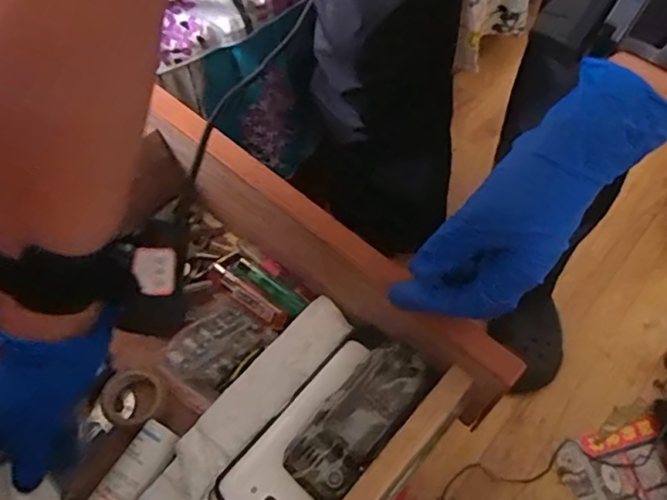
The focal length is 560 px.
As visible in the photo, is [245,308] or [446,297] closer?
[446,297]

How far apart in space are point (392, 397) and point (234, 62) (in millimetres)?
400

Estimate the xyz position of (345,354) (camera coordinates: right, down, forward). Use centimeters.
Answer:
(1.0, 8.2, 44.1)

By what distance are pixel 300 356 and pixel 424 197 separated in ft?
1.248

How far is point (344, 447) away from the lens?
390 millimetres

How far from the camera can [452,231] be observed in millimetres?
305

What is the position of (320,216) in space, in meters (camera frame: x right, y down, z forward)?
(-0.009, -0.025, 0.429)

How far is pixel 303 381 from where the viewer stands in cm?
44.7

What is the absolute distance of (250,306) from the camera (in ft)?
1.674

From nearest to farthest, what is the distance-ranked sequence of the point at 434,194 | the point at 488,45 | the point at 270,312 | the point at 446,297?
the point at 446,297, the point at 270,312, the point at 434,194, the point at 488,45

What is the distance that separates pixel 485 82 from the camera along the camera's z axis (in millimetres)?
1097

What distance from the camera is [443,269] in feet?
1.036

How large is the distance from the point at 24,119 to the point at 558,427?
78.0 cm

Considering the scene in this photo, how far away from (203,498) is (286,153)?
1.546ft

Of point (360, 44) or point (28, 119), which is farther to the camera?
point (360, 44)

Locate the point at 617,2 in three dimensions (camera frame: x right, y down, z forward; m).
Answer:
(0.137, -0.120, 0.267)

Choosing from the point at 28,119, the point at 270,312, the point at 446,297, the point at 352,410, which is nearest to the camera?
the point at 28,119

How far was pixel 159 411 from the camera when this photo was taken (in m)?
0.469

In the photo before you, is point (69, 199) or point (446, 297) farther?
point (446, 297)

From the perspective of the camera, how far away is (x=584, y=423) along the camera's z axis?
80.3 cm

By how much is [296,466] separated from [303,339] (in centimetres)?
10.5

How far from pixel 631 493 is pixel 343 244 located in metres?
0.610

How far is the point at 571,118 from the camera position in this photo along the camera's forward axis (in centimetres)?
26.6
